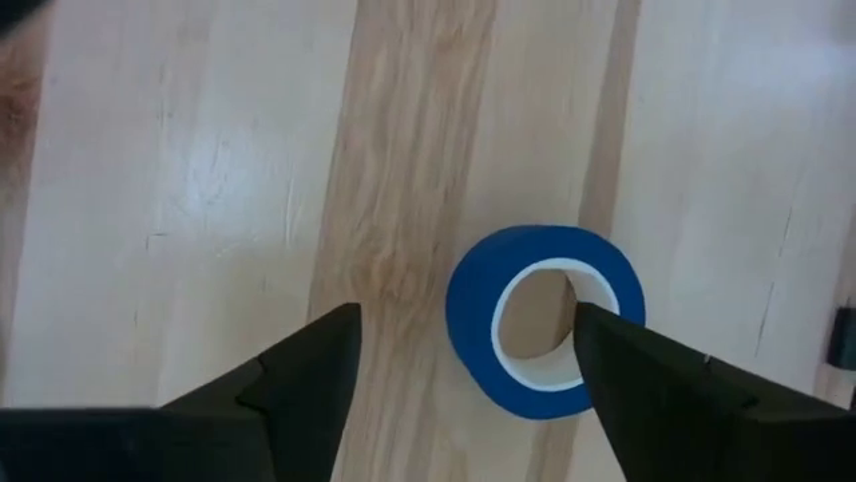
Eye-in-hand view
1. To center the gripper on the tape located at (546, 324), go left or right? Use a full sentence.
The tape located at (546, 324) is positioned to the gripper's right.
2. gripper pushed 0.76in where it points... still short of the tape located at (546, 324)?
yes
